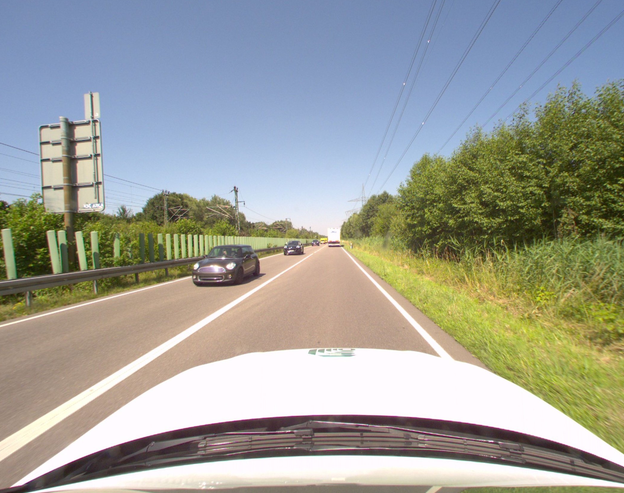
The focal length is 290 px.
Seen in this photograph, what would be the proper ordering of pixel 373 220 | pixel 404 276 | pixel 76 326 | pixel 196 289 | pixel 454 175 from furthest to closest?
pixel 373 220 → pixel 454 175 → pixel 404 276 → pixel 196 289 → pixel 76 326

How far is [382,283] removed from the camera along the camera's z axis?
977 centimetres

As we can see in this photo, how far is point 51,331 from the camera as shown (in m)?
5.54

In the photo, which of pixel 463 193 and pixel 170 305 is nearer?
pixel 170 305

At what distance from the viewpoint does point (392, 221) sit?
30.8 meters

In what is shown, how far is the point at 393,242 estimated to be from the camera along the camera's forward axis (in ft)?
85.9

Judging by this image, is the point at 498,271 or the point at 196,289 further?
the point at 196,289

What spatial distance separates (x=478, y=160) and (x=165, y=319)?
36.0ft

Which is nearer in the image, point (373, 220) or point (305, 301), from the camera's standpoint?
point (305, 301)

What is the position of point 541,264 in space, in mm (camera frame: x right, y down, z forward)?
(5457, 417, 6559)

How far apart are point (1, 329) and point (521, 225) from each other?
14.2 metres

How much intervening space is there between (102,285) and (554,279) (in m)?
12.7

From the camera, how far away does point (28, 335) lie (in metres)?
5.29

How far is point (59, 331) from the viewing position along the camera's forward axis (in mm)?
5383

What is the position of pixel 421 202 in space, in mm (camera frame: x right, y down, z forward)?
(7303, -2882, 18734)

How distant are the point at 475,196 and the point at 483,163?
1.40 meters

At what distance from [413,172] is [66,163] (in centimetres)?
2013

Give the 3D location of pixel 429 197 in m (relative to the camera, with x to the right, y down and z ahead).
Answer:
(7.33, -2.96, 17.37)

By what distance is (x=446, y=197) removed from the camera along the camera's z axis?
15.6 m

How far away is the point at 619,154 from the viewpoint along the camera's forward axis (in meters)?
8.01

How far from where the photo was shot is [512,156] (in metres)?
9.64

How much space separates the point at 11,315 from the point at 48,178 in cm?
643

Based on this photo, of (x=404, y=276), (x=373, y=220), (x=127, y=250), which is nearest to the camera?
(x=404, y=276)
